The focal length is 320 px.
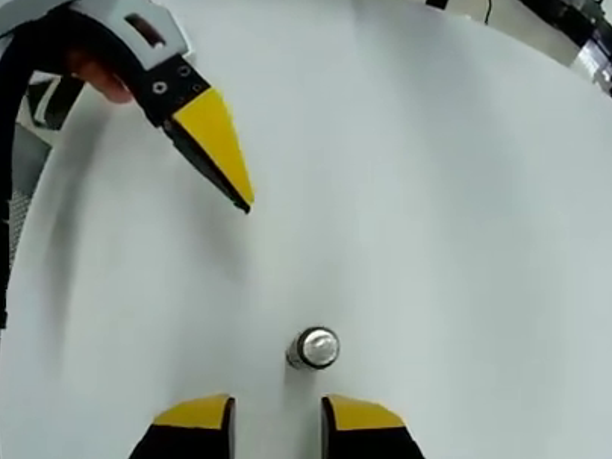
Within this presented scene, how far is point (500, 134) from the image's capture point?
0.240 metres

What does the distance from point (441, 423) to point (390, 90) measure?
0.238 meters

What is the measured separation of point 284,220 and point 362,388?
3.92 inches

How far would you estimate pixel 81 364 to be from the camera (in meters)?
0.130

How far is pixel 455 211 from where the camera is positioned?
19.6 cm

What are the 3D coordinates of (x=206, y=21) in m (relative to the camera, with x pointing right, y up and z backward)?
(-0.092, 0.215, -0.267)

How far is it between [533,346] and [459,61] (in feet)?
0.919

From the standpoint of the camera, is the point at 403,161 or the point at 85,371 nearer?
the point at 85,371

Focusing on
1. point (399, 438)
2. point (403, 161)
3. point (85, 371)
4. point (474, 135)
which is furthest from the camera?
point (474, 135)

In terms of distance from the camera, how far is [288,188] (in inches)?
7.40

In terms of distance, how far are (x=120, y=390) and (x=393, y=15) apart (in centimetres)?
42.8

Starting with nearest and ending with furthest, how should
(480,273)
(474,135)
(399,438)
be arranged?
(399,438)
(480,273)
(474,135)

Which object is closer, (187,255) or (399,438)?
(399,438)

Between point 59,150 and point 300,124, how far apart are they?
0.184m

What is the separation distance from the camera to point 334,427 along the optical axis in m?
0.077

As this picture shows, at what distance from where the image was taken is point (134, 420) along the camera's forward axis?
0.403 feet

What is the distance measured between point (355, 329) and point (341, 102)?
0.161m

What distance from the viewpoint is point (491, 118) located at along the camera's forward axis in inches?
9.73

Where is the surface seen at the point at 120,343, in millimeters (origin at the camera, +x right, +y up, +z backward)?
(-96, -58, -139)

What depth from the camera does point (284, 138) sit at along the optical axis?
0.669 feet

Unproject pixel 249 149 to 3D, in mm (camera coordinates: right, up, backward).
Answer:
(-35, 52, -198)

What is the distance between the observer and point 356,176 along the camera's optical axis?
0.197 meters

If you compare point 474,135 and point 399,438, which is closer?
point 399,438
